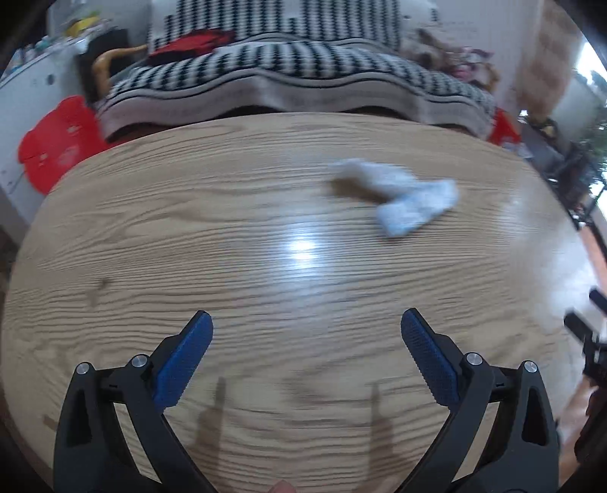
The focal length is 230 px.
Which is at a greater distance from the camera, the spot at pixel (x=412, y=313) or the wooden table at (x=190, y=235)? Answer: wooden table at (x=190, y=235)
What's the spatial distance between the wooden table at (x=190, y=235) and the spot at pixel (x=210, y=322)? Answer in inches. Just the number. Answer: 4.7
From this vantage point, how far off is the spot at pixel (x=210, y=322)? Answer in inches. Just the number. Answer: 4.4
